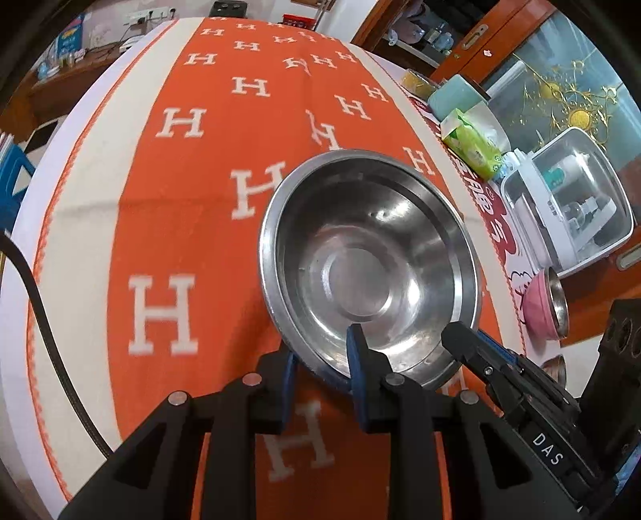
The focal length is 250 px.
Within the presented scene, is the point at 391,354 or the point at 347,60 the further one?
the point at 347,60

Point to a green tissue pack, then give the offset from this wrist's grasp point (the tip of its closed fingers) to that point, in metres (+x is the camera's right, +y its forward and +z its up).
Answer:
(473,144), offset (0.270, 0.197, 0.257)

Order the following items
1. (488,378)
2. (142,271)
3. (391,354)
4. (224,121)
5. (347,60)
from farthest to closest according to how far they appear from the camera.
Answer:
(347,60) → (224,121) → (391,354) → (142,271) → (488,378)

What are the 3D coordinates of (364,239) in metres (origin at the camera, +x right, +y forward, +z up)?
(0.031, 0.167, 0.022)

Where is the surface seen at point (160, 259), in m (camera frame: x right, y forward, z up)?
(-0.090, 0.120, 0.007)

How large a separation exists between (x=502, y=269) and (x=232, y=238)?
0.342 m

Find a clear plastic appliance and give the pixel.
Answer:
[569, 200]

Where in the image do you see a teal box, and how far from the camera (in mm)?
(453, 96), 355 mm

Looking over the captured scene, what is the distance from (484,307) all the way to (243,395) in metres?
0.257

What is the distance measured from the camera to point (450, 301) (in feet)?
0.490

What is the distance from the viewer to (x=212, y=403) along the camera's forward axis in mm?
69

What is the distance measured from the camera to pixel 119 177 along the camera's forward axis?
0.399ft

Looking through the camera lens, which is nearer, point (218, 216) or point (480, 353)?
point (480, 353)

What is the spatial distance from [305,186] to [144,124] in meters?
0.163

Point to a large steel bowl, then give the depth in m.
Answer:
(369, 264), 0.166 m

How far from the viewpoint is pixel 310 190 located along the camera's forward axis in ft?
0.433

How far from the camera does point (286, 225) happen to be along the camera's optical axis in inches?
4.99

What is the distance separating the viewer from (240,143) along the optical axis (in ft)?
0.565

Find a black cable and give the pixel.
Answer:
(36, 304)

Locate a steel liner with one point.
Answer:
(545, 304)

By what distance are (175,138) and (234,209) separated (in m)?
0.088

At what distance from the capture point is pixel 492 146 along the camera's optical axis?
0.335 m

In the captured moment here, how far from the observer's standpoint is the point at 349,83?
304 mm
